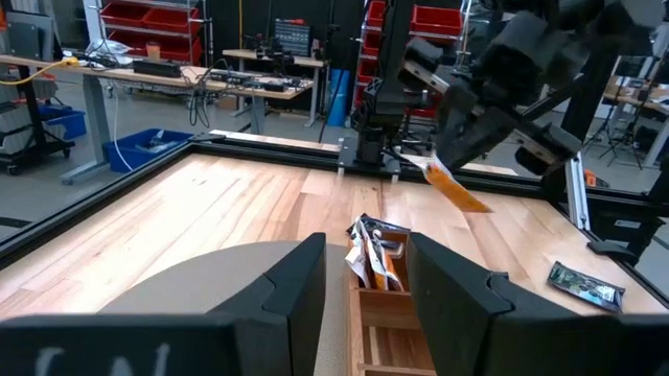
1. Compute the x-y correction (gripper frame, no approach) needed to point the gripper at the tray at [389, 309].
right 35 millimetres and down 144 millimetres
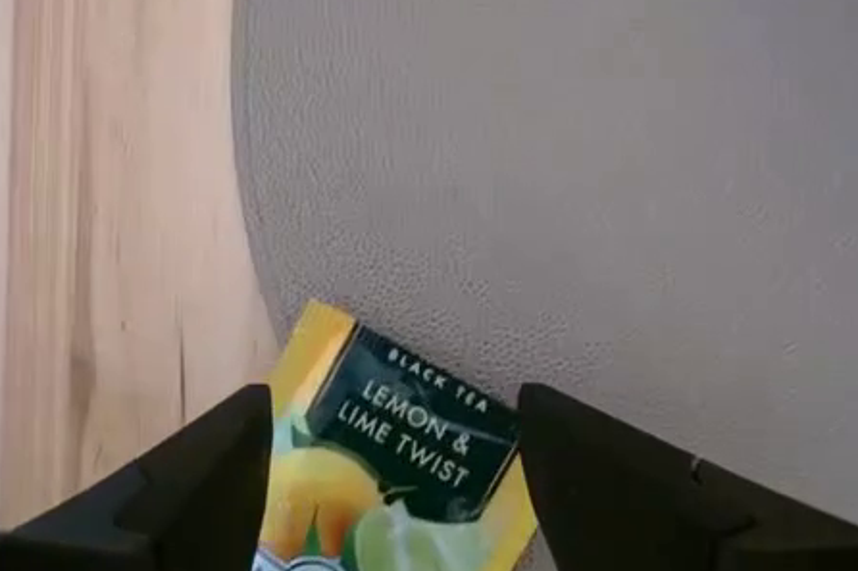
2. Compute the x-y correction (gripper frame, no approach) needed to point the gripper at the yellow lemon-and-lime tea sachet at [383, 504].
left 2 millimetres and down 19 millimetres
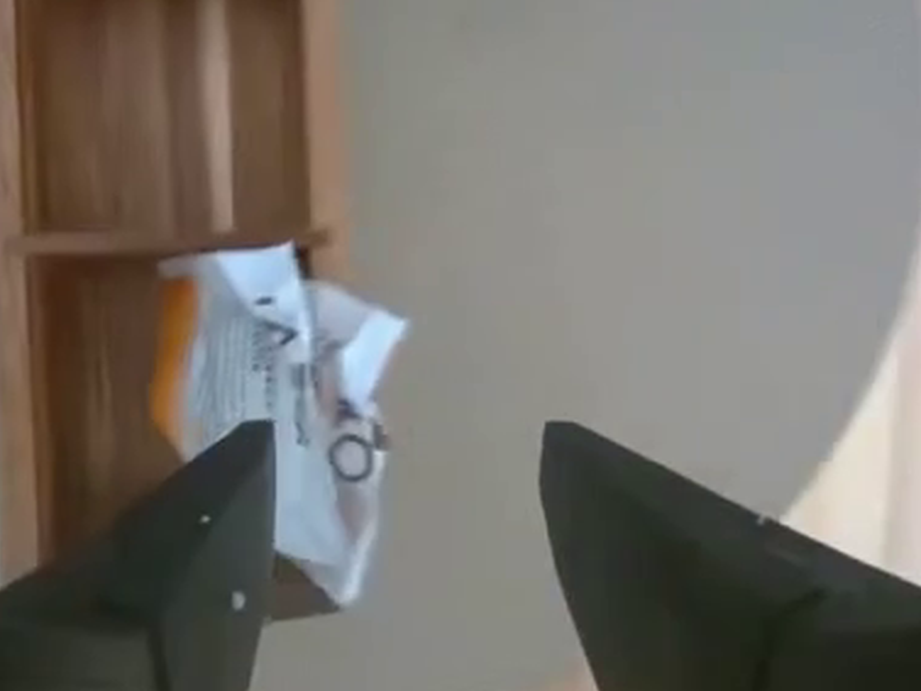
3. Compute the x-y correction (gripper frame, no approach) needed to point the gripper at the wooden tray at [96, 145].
left 77 millimetres and up 25 millimetres
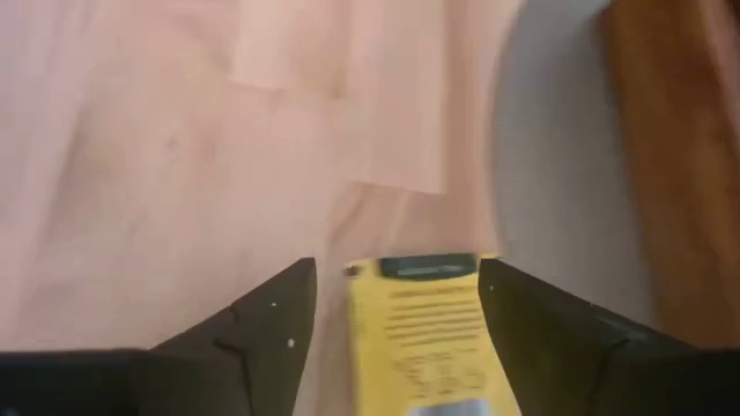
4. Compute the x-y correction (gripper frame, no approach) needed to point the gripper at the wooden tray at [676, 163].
right 124 millimetres and up 18 millimetres
